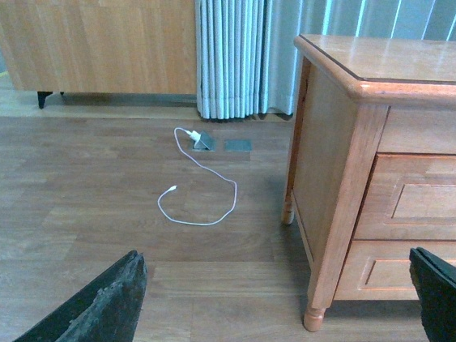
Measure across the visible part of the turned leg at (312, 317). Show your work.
Actual size ~ 3.8 cm
Edges: (304, 316), (323, 320)
Apparent size = sqrt((323 - 304)**2 + (320 - 316)**2) = 19 px
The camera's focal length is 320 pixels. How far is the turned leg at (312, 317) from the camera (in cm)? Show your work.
Distance = focal length * actual size / apparent size = 320 * 3.8 / 19 = 64.0 cm
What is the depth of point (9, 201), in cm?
104.6
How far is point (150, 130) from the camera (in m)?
1.58
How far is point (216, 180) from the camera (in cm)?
119.5
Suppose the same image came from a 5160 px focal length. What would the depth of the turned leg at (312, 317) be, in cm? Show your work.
Distance = focal length * actual size / apparent size = 5160 * 3.8 / 19 = 1032.0 cm
